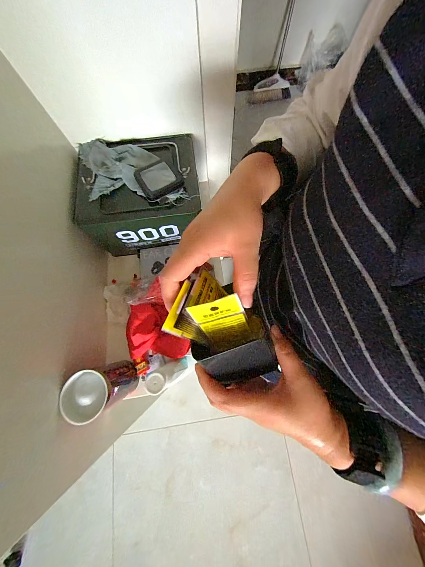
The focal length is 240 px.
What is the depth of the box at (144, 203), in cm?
51.4
